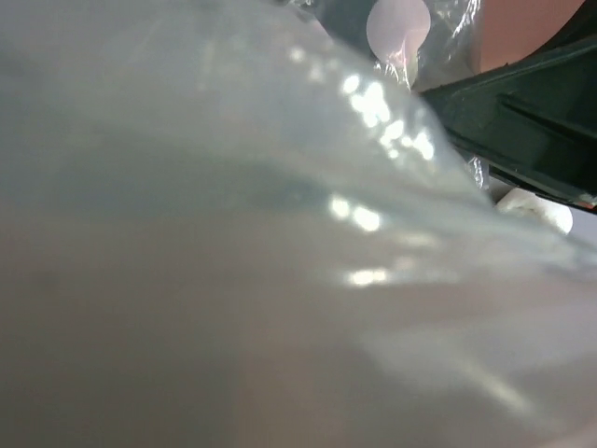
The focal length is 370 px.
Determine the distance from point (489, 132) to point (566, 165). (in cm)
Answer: approx. 3.5 cm
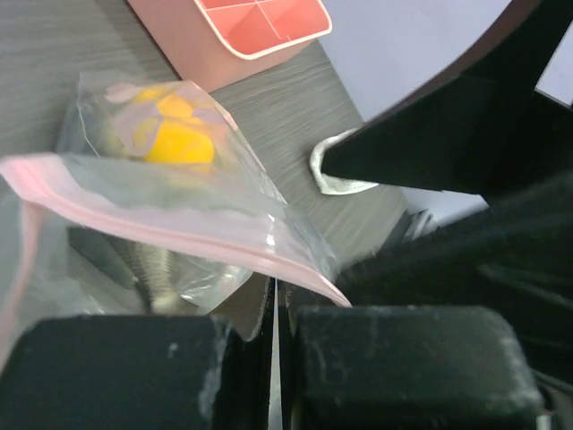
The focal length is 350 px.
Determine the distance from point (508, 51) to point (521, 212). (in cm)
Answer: approx. 8.6 cm
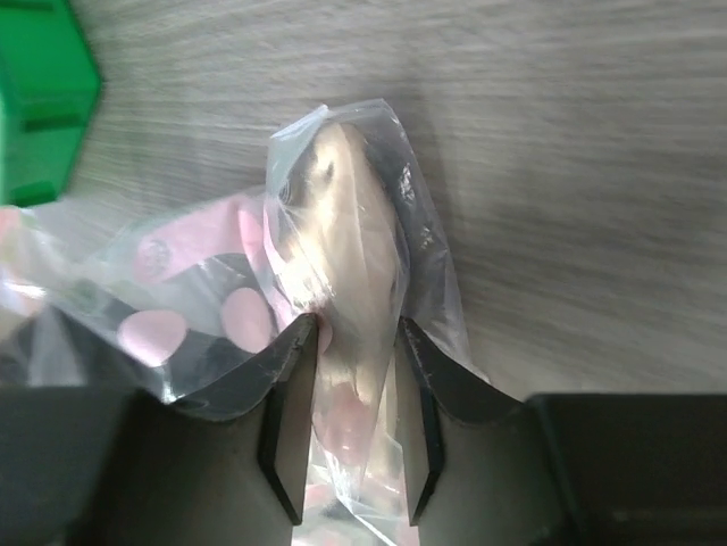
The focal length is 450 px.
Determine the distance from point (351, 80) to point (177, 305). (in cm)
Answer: approx. 12.0 cm
